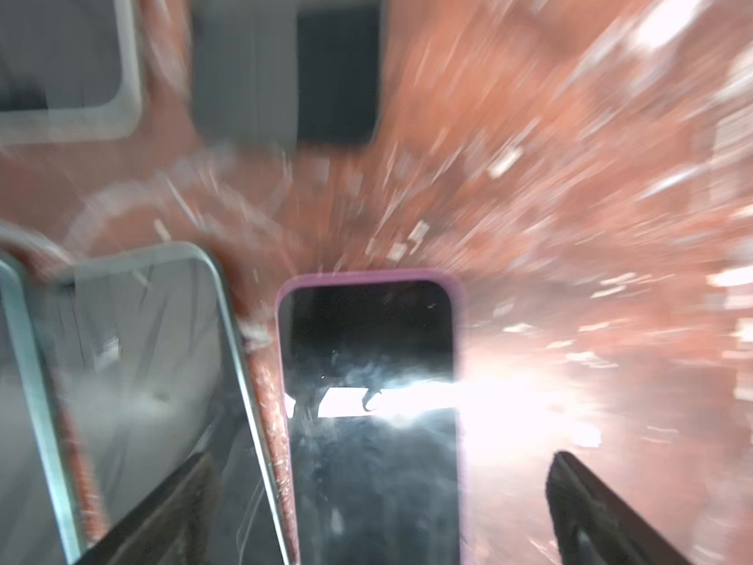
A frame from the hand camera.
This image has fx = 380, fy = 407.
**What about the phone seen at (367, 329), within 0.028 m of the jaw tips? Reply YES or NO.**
NO

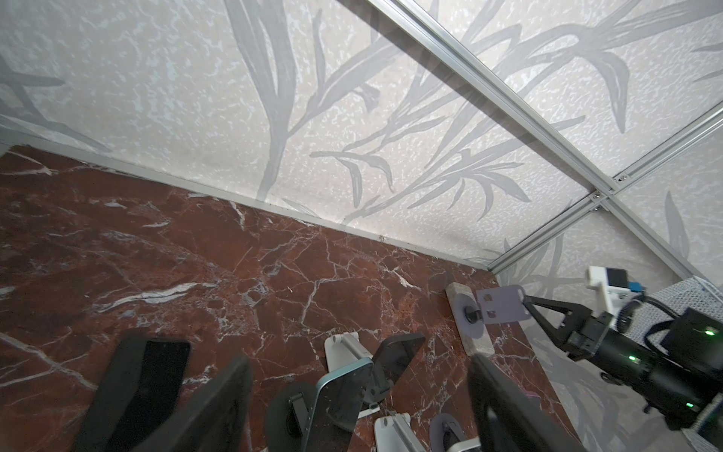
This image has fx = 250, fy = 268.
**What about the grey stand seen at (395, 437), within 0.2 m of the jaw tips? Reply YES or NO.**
NO

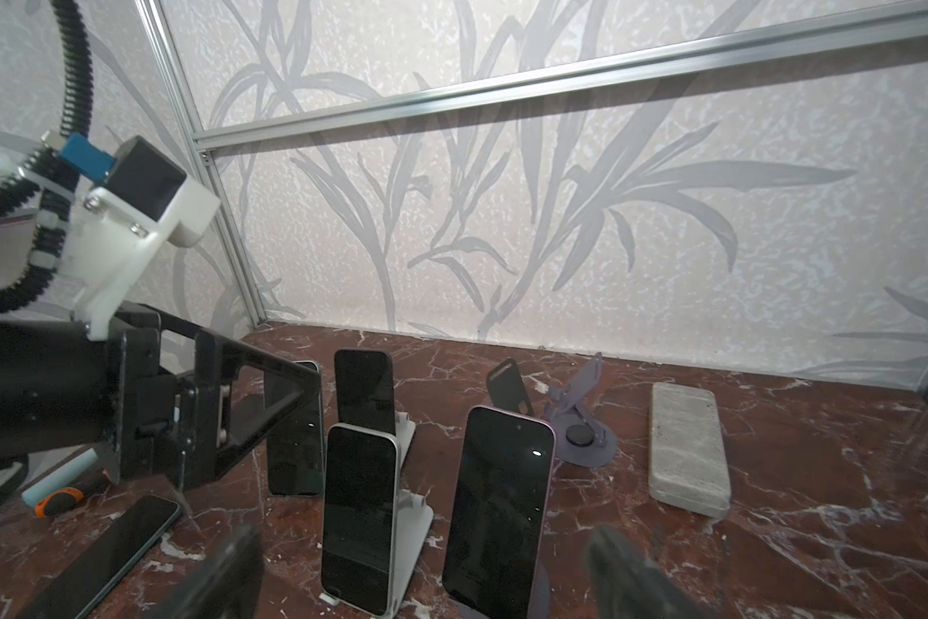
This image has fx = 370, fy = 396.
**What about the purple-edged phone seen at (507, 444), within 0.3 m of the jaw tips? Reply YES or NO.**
YES

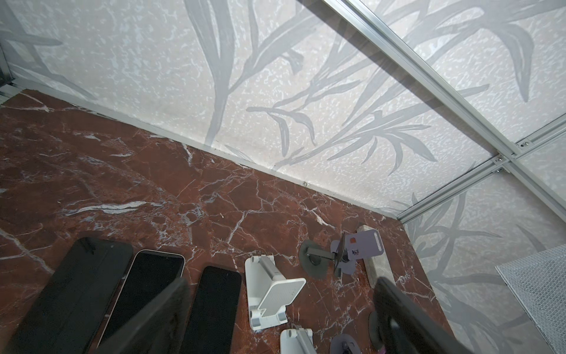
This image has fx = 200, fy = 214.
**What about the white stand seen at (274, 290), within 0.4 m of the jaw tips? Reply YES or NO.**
YES

